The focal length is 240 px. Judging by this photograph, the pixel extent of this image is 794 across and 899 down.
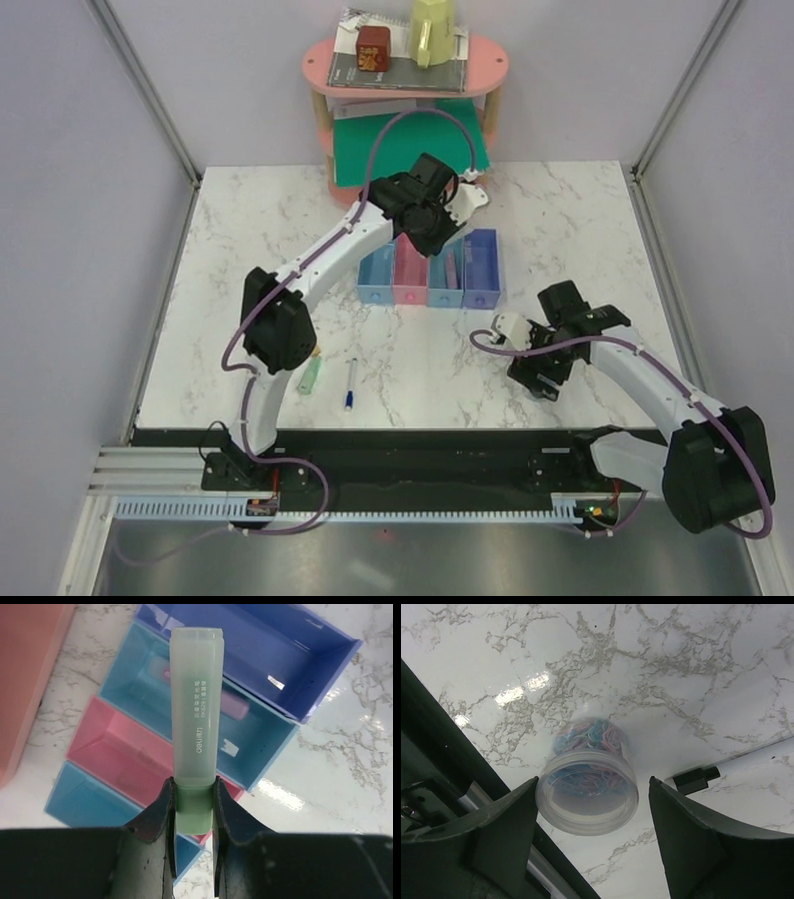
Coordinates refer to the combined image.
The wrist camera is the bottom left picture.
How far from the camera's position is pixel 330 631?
188 mm

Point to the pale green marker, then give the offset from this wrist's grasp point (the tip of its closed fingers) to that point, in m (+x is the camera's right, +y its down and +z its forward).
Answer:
[195, 696], offset (0.000, -0.043, -0.044)

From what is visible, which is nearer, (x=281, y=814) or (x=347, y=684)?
(x=347, y=684)

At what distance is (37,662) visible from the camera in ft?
0.864

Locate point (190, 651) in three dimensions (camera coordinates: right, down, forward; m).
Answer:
(-0.004, -0.042, 0.100)

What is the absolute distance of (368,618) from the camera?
0.783ft

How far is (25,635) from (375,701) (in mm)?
384

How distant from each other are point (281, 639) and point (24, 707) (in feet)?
0.985

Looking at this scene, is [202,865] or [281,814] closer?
[281,814]

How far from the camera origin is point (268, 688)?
0.861 ft

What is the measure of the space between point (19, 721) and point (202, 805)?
0.916 ft

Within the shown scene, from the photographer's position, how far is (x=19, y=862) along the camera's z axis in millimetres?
31

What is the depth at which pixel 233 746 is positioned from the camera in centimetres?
28.5

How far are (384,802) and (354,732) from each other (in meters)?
0.098

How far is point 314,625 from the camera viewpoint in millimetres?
193

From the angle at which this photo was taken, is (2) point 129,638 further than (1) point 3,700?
No

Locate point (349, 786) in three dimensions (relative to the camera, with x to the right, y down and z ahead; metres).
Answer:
(0.179, 0.041, 0.287)

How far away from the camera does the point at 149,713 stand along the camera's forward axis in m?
0.260

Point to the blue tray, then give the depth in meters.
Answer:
[138,684], 0.275 meters
